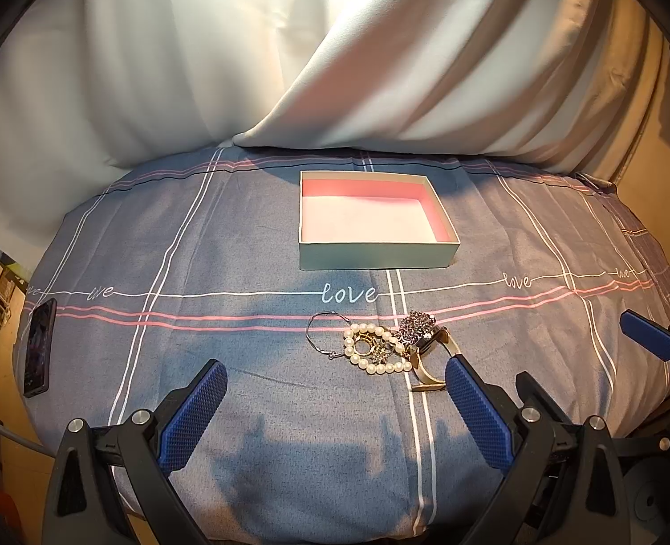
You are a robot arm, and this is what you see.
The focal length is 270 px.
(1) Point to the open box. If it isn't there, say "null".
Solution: (x=376, y=220)
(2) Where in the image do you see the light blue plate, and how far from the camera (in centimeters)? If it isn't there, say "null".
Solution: null
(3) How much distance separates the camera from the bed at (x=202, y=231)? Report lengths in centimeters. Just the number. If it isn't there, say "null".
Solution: 37.3
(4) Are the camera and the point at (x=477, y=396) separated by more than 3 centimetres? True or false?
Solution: True.
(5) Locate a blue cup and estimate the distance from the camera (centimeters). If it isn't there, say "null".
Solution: null
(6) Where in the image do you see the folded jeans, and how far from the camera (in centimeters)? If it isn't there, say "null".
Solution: null
